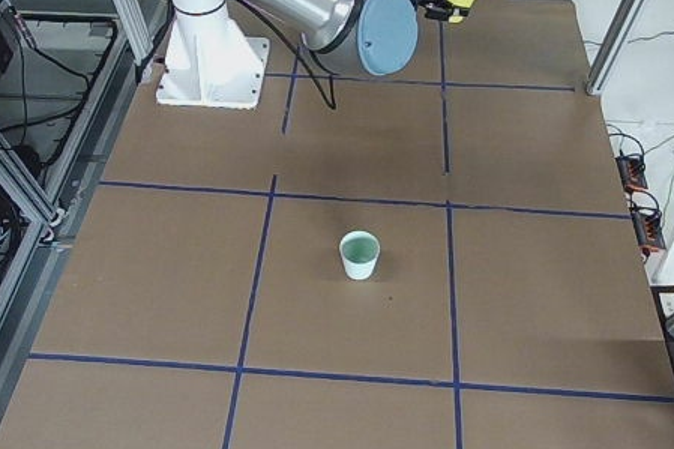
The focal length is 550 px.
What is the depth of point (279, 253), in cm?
117.1
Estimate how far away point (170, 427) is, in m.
0.968
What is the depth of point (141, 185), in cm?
126.9
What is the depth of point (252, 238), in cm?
119.0
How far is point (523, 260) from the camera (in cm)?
116.2
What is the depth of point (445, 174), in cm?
129.5
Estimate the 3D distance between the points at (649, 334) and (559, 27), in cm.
95.0
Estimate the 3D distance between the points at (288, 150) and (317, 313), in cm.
43.6
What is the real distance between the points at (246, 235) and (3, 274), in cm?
126.0
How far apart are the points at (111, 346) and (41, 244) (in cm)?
126.6
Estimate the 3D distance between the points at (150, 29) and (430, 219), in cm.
84.6
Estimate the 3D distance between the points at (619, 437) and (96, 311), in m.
0.990
